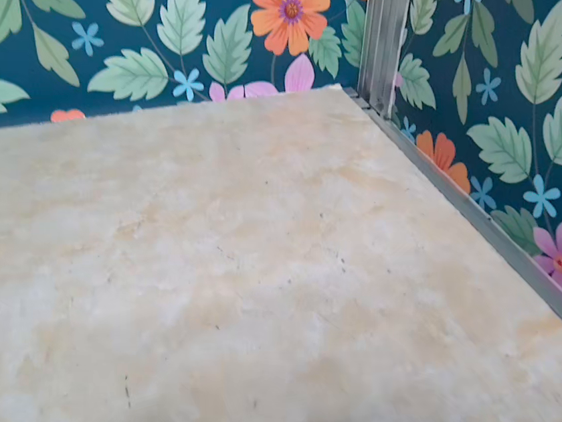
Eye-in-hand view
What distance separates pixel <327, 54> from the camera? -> Depth: 49.6 centimetres.
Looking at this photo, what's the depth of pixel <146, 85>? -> I'd say 45.1 centimetres.
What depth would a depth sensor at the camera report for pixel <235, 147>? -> 42.0 centimetres from the camera.
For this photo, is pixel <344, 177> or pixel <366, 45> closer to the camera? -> Going with pixel <344, 177>.
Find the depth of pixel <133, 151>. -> Looks like 40.5 centimetres.
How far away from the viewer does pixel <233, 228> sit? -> Estimated at 32.2 centimetres.
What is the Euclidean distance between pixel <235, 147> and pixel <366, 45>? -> 19.2 centimetres
